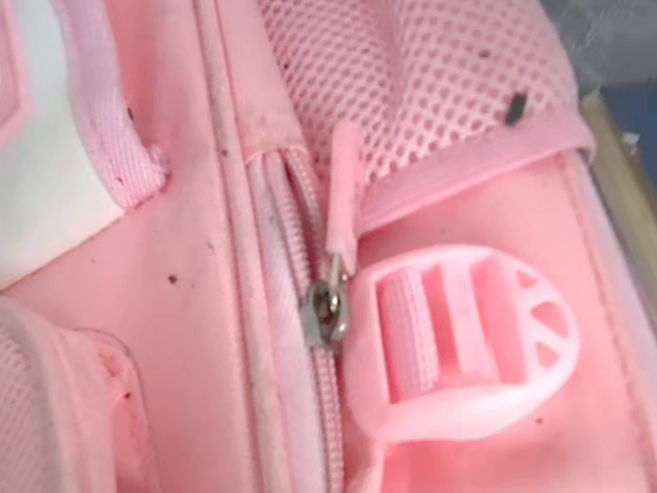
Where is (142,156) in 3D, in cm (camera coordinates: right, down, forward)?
(-3.8, -1.6, 13.8)

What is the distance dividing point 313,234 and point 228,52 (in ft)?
0.139

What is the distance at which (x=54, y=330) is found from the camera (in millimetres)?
121

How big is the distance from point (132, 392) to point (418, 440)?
0.175ft

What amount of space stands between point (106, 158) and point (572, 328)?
9.4 cm

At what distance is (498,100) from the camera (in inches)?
5.33

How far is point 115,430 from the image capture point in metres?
0.116

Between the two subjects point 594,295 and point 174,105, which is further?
point 174,105

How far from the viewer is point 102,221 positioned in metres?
0.142

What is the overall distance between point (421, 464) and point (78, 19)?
0.381 ft

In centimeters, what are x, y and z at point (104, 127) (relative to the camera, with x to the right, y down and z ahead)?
(-4.6, -2.2, 13.9)

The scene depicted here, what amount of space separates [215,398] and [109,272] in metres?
0.044

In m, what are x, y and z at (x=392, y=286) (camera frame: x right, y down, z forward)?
(0.011, 0.007, 0.117)

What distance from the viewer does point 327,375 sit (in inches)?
4.37

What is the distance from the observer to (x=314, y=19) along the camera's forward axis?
155 mm

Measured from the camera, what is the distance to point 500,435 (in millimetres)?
112

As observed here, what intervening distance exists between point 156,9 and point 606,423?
122 mm

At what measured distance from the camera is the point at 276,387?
0.106 meters

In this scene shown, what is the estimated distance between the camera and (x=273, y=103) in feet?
0.448

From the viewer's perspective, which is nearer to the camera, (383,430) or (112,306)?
(383,430)

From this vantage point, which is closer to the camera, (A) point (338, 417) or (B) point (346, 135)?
(A) point (338, 417)
